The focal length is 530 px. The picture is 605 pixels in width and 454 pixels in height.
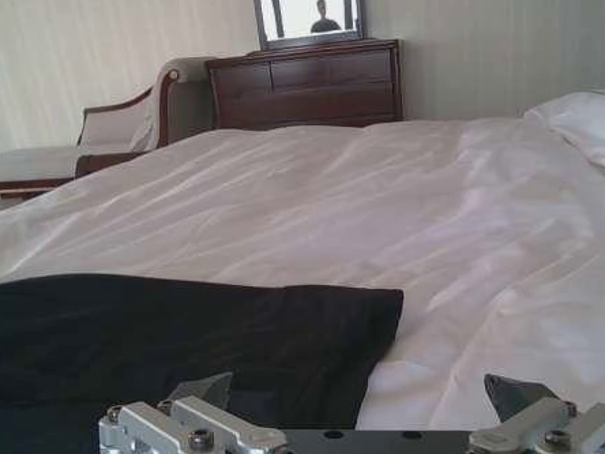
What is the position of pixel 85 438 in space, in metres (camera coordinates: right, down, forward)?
(-0.150, 0.146, 0.366)

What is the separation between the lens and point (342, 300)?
50.5 cm

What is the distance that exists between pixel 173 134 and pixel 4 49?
5.954 ft

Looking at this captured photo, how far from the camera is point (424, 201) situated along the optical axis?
81.1 cm

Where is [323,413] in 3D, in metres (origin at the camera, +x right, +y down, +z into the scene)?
(0.015, 0.132, 0.368)

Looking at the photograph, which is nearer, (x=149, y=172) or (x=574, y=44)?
(x=149, y=172)

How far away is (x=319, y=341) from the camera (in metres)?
0.449

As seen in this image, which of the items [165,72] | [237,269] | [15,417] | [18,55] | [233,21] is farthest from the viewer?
[18,55]

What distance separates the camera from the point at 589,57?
3.259 metres

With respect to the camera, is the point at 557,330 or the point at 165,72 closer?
the point at 557,330

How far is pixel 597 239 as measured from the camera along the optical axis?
0.591 m

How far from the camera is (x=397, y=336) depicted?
0.466 meters

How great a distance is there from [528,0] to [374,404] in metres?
3.498

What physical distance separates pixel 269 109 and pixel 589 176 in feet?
8.655

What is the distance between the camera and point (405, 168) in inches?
40.41

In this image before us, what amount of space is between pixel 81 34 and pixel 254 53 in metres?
1.488

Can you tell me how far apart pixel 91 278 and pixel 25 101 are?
417.6 cm

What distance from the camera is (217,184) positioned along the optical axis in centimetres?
107.5

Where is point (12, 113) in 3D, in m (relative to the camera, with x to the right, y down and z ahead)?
(-2.227, -0.867, 4.289)

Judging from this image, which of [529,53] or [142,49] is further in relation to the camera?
[142,49]

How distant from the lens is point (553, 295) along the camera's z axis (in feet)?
1.513

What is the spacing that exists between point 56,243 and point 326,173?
1.627ft

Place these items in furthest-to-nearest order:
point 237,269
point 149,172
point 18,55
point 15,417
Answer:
point 18,55 > point 149,172 > point 237,269 > point 15,417
